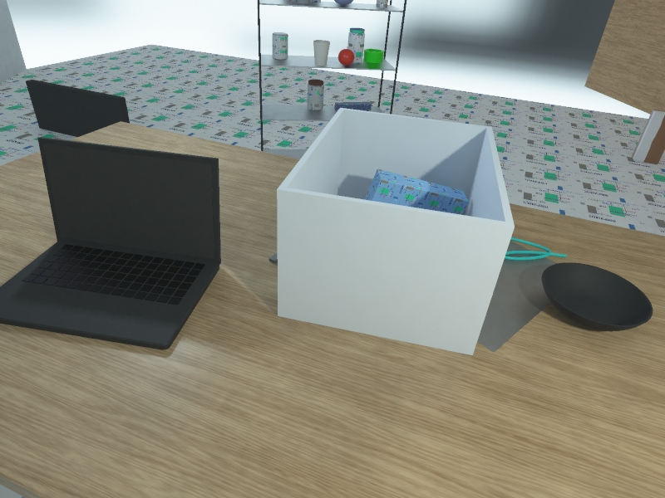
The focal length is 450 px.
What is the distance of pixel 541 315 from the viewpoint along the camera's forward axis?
75.3cm

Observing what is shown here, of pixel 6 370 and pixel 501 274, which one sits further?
pixel 501 274

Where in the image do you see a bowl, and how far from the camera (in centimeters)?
(595, 297), 79.3 centimeters

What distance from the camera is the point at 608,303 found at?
2.557ft

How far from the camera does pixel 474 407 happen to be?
0.59 meters

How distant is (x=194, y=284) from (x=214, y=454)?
307 millimetres

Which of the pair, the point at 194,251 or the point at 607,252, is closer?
the point at 194,251

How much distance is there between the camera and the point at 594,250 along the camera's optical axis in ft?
3.08

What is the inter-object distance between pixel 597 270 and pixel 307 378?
55.5 cm

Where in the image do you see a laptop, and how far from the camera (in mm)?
[120,245], 812 mm

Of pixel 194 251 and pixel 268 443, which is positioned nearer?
pixel 268 443

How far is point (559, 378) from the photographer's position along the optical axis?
640 millimetres

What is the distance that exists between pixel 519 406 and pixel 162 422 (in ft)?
1.48

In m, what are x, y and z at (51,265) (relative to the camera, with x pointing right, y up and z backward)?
(-0.476, -0.027, -0.767)

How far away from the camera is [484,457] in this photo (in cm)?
53.1

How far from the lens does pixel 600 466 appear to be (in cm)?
53.0

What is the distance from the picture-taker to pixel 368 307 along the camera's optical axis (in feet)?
2.17

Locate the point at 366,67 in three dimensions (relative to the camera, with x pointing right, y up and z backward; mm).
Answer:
(156, 841, -2100)

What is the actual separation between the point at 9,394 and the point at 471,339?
2.000 feet
